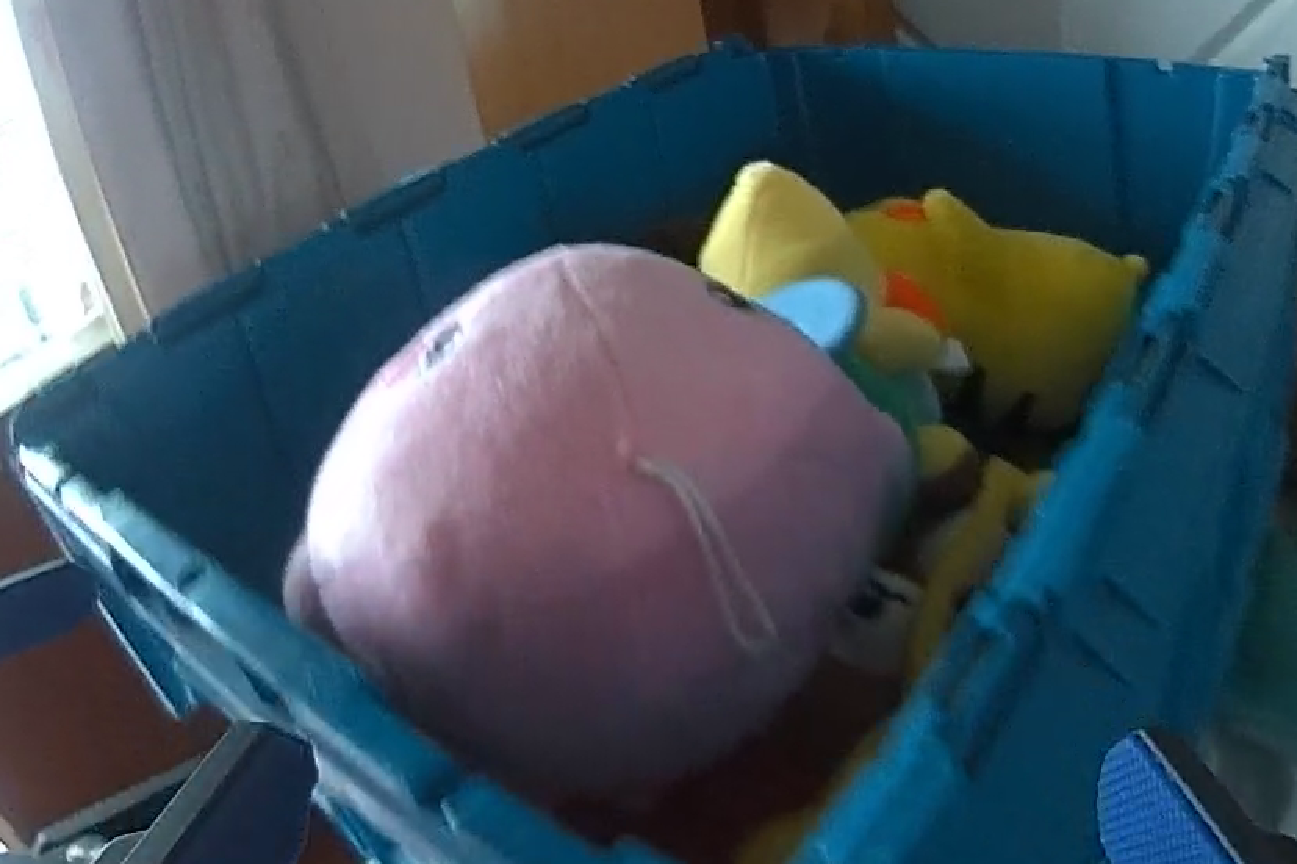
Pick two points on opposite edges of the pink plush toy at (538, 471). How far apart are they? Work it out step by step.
Real size ≈ 13.8 cm
Opposite edges: (397, 356), (797, 683)
Apparent size = √((797 - 397)² + (683 - 356)²) = 517 px
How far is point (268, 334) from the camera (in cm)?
42.1
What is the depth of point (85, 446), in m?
0.36
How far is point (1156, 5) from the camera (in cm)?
63.8
